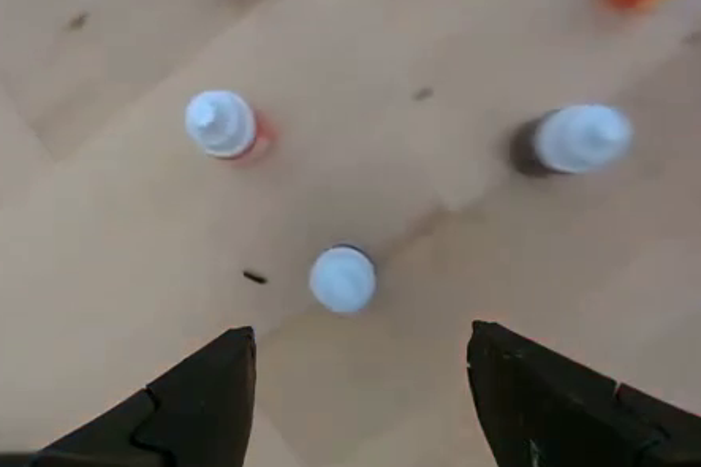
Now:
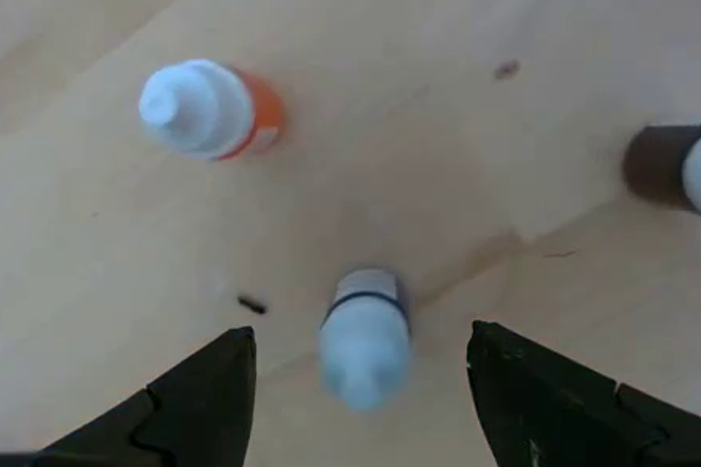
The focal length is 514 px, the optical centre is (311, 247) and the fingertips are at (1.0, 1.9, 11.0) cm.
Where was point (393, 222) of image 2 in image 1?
[354, 205]
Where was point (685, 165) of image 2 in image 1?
[536, 140]
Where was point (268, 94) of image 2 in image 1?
[262, 117]
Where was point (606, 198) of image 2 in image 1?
[502, 176]
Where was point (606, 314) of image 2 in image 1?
[512, 262]
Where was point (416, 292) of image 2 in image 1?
[375, 256]
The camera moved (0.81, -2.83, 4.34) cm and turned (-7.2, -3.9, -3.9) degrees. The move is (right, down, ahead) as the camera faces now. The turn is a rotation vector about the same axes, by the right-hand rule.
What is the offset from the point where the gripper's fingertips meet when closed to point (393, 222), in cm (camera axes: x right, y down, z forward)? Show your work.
Match in image 1: (354, 205)
Lens distortion: small
With the camera's turn undone = (354, 205) rotated by (7.2, 3.9, 3.9) degrees = (396, 143)
Disparity in y = 143 - 222 = -79 px
Pixels from centre = 143 - 247 = -104 px
Depth = (focal length · move down - pixels from centre · move ahead) / disparity = (514 · (-2.83) - (-104) · 4.34) / (-79) = (-1454.62 - (-451.36)) / (-79) = -1003.26 / (-79) = 12.7 cm
Right of the camera = (x - centre x) · depth / focal length = (393 - 311) · 12.7 / 514 = 2.0 cm
Down from the camera = (y - centre y) · depth / focal length = (222 - 247) · 12.7 / 514 = -0.6 cm
From the fingertips = (right, down, depth) - fingertips = (2.0, -0.6, 12.7) - (1.0, 1.9, 11.0) = (1.0, -2.5, 1.7) cm
Between the fingers? no
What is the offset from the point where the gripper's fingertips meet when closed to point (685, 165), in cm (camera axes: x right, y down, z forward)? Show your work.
Match in image 1: (536, 140)
Lens distortion: small
With the camera's turn undone = (536, 140) rotated by (7.2, 3.9, 3.9) degrees = (597, 84)
Disparity in x = 597 - 685 = -88 px
Pixels from centre = 597 - 311 = 286 px
Depth = (focal length · move right - pixels from centre · move ahead) / disparity = (514 · 0.81 - 286 · 4.34) / (-88) = (416.34 - 1241.24) / (-88) = -824.9 / (-88) = 9.4 cm
Right of the camera = (x - centre x) · depth / focal length = (685 - 311) · 9.4 / 514 = 6.8 cm
Down from the camera = (y - centre y) · depth / focal length = (165 - 247) · 9.4 / 514 = -1.5 cm
From the fingertips = (right, down, depth) - fingertips = (6.8, -1.5, 9.4) - (1.0, 1.9, 11.0) = (5.8, -3.4, -1.6) cm
Between the fingers? no
